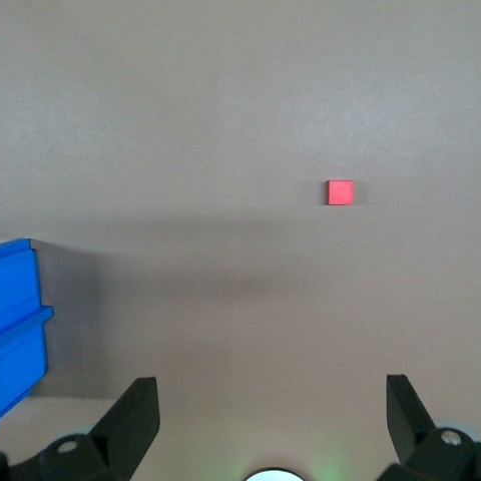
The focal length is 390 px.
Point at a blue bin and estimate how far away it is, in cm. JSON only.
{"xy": [10, 313], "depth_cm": 56.9}
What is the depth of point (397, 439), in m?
0.131
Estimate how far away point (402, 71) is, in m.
0.569
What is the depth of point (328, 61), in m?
0.569
